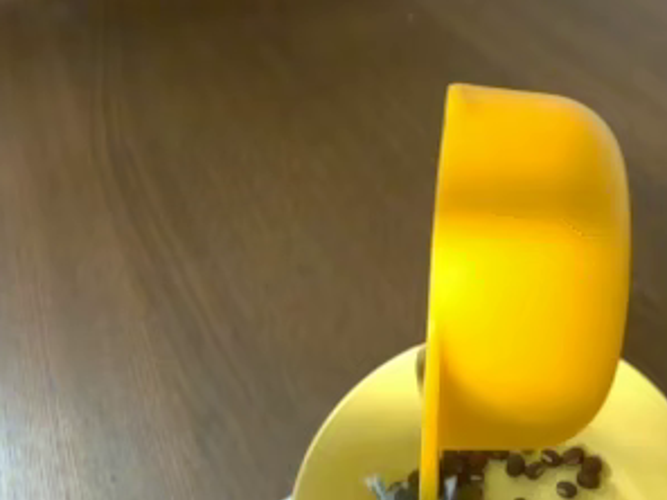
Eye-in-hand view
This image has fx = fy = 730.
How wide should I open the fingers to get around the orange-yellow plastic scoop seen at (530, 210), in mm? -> 27 millimeters
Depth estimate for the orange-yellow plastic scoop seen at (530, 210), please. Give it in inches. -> 4 inches
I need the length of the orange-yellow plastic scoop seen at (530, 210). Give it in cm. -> 5 centimeters
